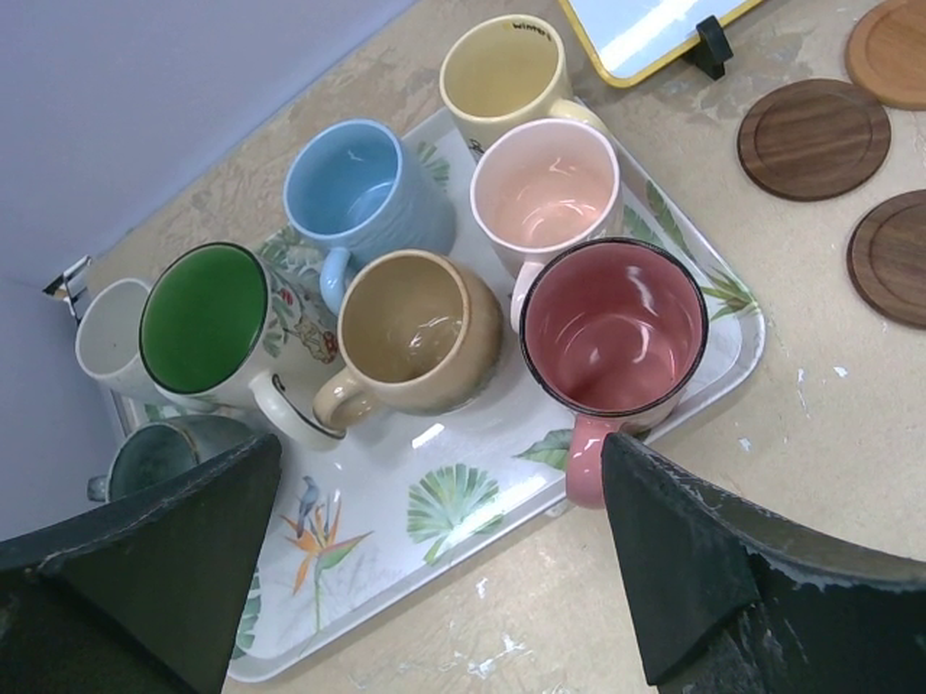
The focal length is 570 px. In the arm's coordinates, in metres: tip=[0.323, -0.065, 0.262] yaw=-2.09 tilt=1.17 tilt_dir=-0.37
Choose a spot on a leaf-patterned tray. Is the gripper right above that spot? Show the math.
Leaf-patterned tray: at (415, 492)
Where the gripper would land: (577, 497)
Gap right in the picture ≈ -0.112 m
Gap up in the picture ≈ 0.006 m
Picture right, in the arm's axes = (cos(yaw), sin(yaw)) = (cos(-2.09), sin(-2.09)) = (-0.496, -0.868)
Picture up, in the arm's axes = (-sin(yaw), cos(yaw)) = (0.868, -0.496)
Move = gap right × picture right + gap up × picture up = -0.112 × (-0.496, -0.868) + 0.006 × (0.868, -0.496) = (0.061, 0.094) m
Goal = tip + move = (0.323, -0.065) + (0.061, 0.094) = (0.384, 0.029) m
Length of the move = √(0.061² + 0.094²) = 0.112 m
Lined up (within 0.02 m)? 0.112 ≥ 0.02, so no
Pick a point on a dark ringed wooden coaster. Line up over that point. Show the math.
Dark ringed wooden coaster: at (815, 138)
Where the gripper would land: (577, 497)
Gap right in the picture ≈ 0.174 m
Gap up in the picture ≈ 0.228 m
Picture right, in the arm's axes = (cos(yaw), sin(yaw)) = (cos(-2.09), sin(-2.09)) = (-0.496, -0.868)
Picture up, in the arm's axes = (-sin(yaw), cos(yaw)) = (0.868, -0.496)
Move = gap right × picture right + gap up × picture up = 0.174 × (-0.496, -0.868) + 0.228 × (0.868, -0.496) = (0.112, -0.264) m
Goal = tip + move = (0.323, -0.065) + (0.112, -0.264) = (0.435, -0.329) m
Length of the move = √(0.112² + (-0.264)²) = 0.287 m
Lined up already (within 0.02 m)? 0.287 ≥ 0.02, so no
